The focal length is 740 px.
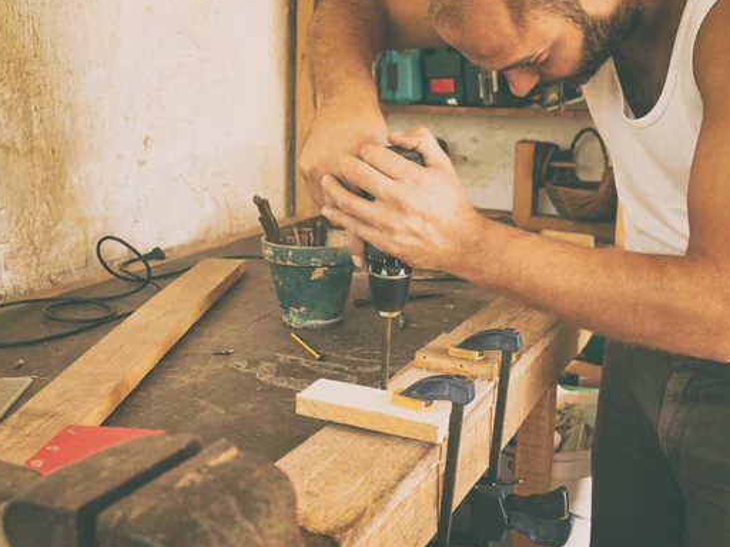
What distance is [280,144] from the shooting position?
2608 mm

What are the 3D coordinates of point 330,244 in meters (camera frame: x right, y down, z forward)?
(-0.08, -0.07, 1.75)

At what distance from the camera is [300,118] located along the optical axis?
2614 millimetres

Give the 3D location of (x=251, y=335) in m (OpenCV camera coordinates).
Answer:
(-0.21, 0.12, 1.39)

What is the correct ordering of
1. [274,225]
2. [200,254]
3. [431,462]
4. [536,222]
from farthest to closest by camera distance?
[536,222] → [200,254] → [274,225] → [431,462]

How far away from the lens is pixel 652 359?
1.31m

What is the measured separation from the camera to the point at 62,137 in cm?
169

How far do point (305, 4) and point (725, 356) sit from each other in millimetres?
2040

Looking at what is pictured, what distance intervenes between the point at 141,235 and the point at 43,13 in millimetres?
596

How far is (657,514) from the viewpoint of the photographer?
4.64 feet

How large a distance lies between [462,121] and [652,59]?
210 centimetres

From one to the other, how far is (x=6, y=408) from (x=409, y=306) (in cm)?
83

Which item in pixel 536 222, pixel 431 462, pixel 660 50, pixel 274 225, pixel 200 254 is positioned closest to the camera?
pixel 431 462

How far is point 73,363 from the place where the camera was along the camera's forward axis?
1.15 meters

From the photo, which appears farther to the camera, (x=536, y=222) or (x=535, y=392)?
(x=536, y=222)

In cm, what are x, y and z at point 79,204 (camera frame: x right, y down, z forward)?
(-67, -16, 177)

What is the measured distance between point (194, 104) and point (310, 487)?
1627mm

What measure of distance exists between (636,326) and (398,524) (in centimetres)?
37

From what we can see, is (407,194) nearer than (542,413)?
Yes

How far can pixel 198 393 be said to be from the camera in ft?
3.65

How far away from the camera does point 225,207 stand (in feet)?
7.66

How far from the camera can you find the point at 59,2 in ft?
5.41

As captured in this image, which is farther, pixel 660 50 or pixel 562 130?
pixel 562 130
